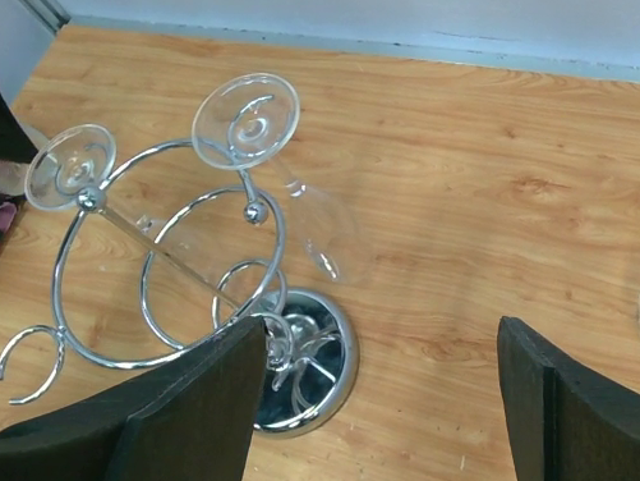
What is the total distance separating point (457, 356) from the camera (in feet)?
1.628

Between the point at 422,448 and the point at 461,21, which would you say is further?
the point at 461,21

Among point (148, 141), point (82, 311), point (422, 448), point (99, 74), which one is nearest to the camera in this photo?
point (422, 448)

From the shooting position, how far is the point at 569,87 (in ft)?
1.909

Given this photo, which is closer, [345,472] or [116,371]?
[345,472]

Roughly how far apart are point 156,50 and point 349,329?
52.0cm

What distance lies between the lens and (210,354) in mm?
117

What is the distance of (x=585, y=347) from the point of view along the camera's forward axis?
0.462m

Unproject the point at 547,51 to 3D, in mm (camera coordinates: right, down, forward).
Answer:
(262, -218, 608)

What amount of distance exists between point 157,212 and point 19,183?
15.0 centimetres

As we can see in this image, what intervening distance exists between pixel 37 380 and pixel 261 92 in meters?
0.458

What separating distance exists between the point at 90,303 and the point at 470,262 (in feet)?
1.401

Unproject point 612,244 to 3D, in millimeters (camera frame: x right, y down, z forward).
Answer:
(281, 4, 492)

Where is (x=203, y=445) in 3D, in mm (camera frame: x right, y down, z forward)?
(-21, 38, 106)

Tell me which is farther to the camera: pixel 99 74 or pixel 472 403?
pixel 99 74

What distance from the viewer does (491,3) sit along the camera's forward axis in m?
0.588

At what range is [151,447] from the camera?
0.086m

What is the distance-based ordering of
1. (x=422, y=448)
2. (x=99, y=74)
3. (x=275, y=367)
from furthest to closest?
(x=99, y=74) → (x=275, y=367) → (x=422, y=448)

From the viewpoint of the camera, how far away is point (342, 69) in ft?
2.284

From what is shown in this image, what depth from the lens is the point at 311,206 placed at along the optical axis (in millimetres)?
446

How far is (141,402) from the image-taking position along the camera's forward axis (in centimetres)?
9.3

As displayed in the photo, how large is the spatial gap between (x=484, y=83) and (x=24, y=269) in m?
0.588

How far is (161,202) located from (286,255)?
18.4 centimetres
